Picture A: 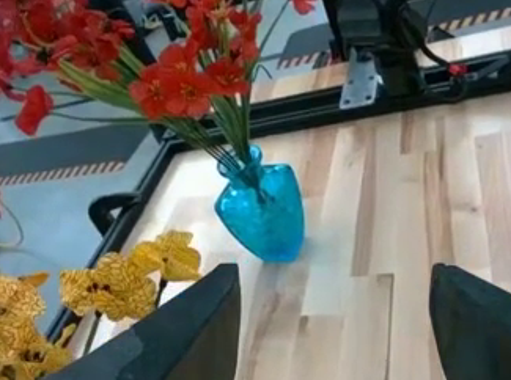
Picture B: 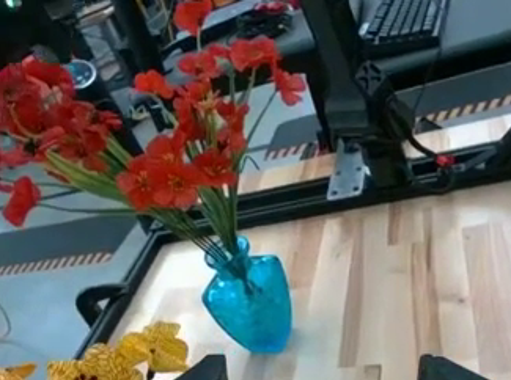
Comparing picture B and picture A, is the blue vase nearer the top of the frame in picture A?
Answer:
yes
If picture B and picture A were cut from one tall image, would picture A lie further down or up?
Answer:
down
